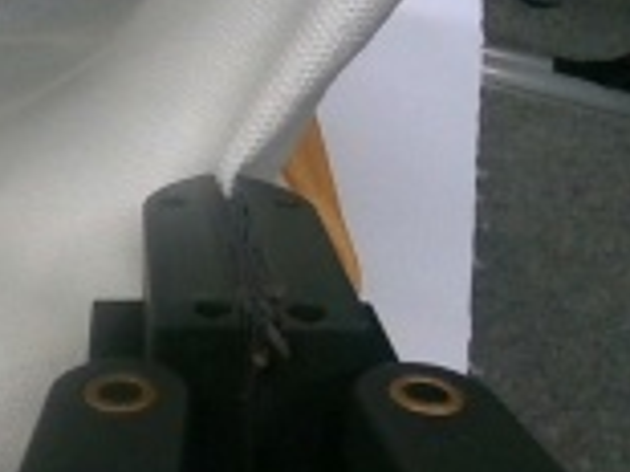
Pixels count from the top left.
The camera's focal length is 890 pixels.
- Along the viewing direction, how far away is the point at column 355, row 347?
[A] 3.3 inches
[B] 1.6 inches
- [A] 3.3 inches
- The point at column 270, row 380 and the fabric @ column 249, row 164: which one is nearer to the camera?
[A] the point at column 270, row 380
[B] the fabric @ column 249, row 164
- [A] the point at column 270, row 380
- Estimate, in the real 3D scene, the distance from the fabric @ column 249, row 164 to the point at column 554, row 368.
[A] 39.6 inches
[B] 73.2 inches
[C] 135.4 inches
[D] 21.4 inches
- [A] 39.6 inches
- Can you measure the point at column 160, row 356 to the point at column 355, row 347, in inches?
- 0.7 inches
- Tell me: the point at column 160, row 356 or the point at column 607, row 295, which is nearer the camera?
[A] the point at column 607, row 295
[B] the point at column 160, row 356
- [B] the point at column 160, row 356
- From the camera's point of view, is the point at column 164, row 250 or the point at column 254, row 115 farther away?
[A] the point at column 254, row 115
[B] the point at column 164, row 250
- [A] the point at column 254, row 115
- Looking at this photo, what's the depth of the point at column 554, row 368?
[A] 23.4 inches
[B] 77.7 inches
[C] 12.8 inches
[D] 42.6 inches
- [D] 42.6 inches
